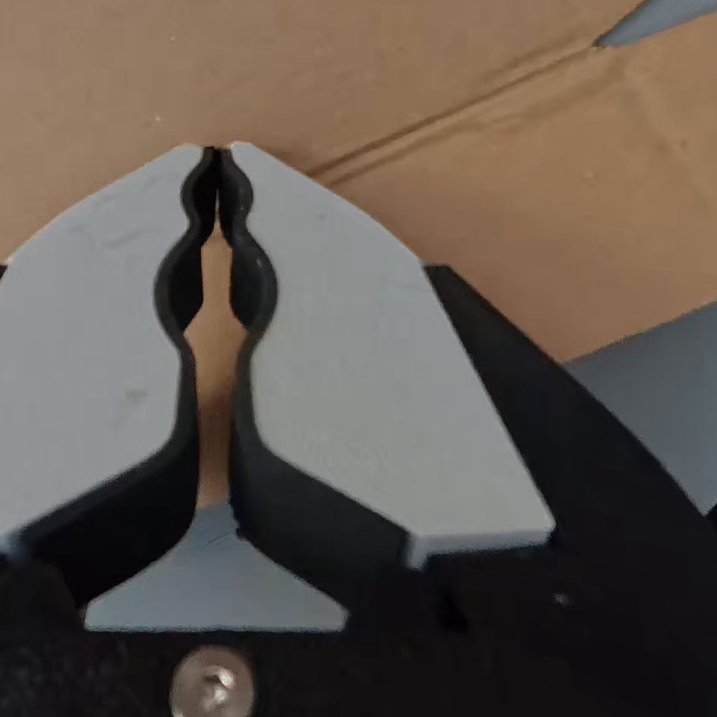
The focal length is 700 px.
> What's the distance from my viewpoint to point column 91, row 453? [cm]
Roughly 6.9 centimeters
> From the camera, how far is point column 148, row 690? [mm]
Roughly 53 millimeters
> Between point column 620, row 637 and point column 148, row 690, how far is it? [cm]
Roughly 3.7 centimeters
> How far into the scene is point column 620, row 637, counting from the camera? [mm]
Roughly 67 millimeters
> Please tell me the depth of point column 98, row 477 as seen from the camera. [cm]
Roughly 6.7 centimeters
